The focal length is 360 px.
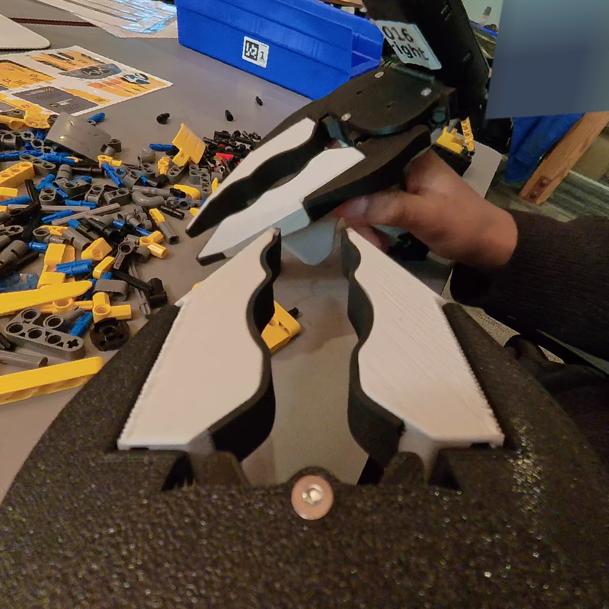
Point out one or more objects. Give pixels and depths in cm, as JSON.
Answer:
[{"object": "grey table", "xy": [317, 304], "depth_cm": 22.3}, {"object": "blue bin", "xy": [257, 26], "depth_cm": 46.6}, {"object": "printed sheet", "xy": [40, 77], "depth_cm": 33.4}]

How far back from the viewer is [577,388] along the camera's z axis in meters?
0.25

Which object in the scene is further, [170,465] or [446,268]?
[446,268]

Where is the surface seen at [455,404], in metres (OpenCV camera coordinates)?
(0.030, 0.019, 0.071)

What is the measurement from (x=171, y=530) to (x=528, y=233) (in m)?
0.29

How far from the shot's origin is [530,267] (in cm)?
25.8

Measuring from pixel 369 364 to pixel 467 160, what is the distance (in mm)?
442

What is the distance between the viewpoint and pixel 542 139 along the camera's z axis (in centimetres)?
160.3

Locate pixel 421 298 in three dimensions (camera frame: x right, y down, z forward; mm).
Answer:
(32, -2, 96)

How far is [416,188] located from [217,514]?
0.21 metres

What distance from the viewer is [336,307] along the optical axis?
225 mm

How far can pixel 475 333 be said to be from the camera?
0.282 feet

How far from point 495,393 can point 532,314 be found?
24.6 centimetres

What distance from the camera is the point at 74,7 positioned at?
1.701 ft

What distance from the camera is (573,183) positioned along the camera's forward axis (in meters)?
3.26

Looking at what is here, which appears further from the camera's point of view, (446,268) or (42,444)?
(446,268)

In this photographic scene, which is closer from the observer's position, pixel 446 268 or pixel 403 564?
pixel 403 564

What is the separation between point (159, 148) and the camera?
0.29 metres
